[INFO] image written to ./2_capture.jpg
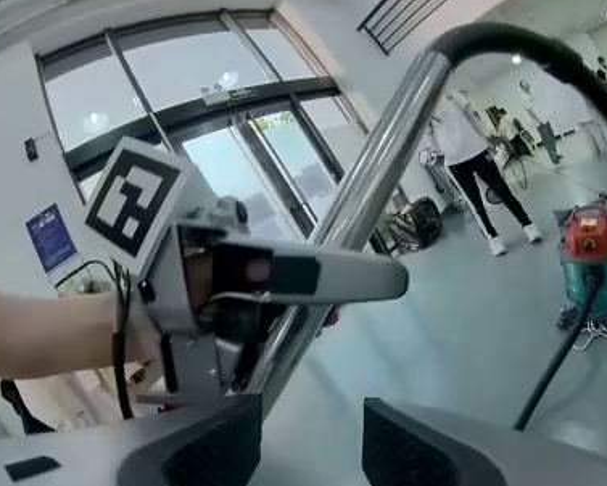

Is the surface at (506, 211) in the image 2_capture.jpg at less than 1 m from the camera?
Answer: No
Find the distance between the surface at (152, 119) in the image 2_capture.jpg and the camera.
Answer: Approximately 2.13 m
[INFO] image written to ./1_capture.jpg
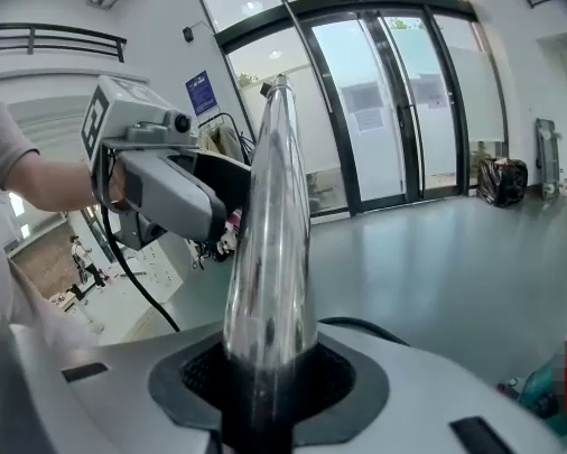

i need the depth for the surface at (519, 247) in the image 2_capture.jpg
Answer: Approximately 1.54 m
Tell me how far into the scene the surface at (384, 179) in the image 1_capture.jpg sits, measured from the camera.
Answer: Approximately 1.94 m
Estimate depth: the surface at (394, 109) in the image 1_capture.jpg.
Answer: Approximately 1.55 m
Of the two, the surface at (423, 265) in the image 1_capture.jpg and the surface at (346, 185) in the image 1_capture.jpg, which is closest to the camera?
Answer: The surface at (423, 265) in the image 1_capture.jpg
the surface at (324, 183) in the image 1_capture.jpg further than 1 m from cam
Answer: Yes
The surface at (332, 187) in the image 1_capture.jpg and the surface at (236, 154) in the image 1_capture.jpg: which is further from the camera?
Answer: The surface at (332, 187) in the image 1_capture.jpg
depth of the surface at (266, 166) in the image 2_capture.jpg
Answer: Approximately 2.64 m
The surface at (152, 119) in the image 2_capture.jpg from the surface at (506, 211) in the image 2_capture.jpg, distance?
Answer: Approximately 3.88 m
